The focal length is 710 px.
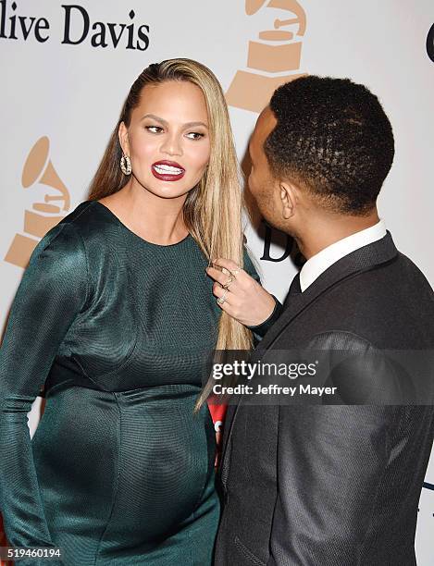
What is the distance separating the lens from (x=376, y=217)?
1269mm

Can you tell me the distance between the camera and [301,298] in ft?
4.08

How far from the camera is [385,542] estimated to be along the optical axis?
123cm

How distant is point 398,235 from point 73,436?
3.79 ft

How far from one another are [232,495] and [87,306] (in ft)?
1.59

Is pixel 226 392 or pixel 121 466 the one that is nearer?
pixel 121 466

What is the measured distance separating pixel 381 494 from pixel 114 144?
1.03 m

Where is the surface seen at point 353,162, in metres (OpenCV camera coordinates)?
(0.23, -0.20, 1.20)

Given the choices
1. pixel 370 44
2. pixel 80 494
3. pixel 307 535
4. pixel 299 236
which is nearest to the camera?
pixel 307 535

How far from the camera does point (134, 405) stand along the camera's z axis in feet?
5.07

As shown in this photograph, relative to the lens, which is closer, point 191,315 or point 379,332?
point 379,332

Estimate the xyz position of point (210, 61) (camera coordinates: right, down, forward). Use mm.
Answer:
(-19, -661, 2121)

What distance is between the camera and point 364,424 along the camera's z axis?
104 centimetres

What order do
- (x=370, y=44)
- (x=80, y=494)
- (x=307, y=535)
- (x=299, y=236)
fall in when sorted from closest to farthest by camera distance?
(x=307, y=535), (x=299, y=236), (x=80, y=494), (x=370, y=44)

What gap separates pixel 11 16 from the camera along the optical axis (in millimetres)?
2170

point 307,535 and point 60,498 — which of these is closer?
point 307,535

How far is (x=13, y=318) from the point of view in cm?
144

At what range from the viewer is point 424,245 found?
215cm

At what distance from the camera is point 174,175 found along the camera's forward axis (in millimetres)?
1586

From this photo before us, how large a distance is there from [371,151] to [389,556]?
2.32 feet

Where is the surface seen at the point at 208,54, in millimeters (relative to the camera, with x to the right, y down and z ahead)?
(-25, -681, 2117)

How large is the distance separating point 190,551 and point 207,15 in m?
1.49

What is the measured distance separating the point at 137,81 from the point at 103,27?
0.60m
